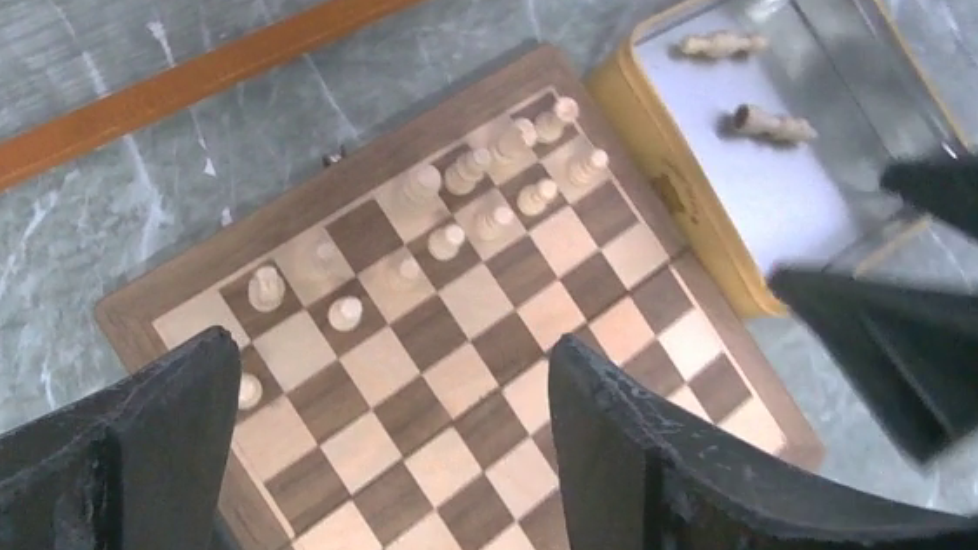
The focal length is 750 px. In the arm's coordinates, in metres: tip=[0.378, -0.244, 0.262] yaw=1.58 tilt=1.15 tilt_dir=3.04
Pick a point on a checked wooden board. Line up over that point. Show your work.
Checked wooden board: pixel (390, 505)
Going straight down, the gripper lands at: (298, 399)
Offset right in the picture ≈ 0.048 m
Offset up in the picture ≈ -0.050 m
Picture right, in the arm's axes = (cos(yaw), sin(yaw)) = (cos(1.58), sin(1.58)) = (-0.009, 1.000)
Picture up, in the arm's axes = (-sin(yaw), cos(yaw)) = (-1.000, -0.009)
Move = offset right × picture right + offset up × picture up = 0.048 × (-0.009, 1.000) + (-0.050) × (-1.000, -0.009) = (0.050, 0.048) m
Goal = tip + move = (0.378, -0.244) + (0.050, 0.048) = (0.428, -0.196) m
Distance to move = √(0.050² + 0.048²) = 0.069 m
Already lined up (within 0.02 m)? 0.069 ≥ 0.02, so no
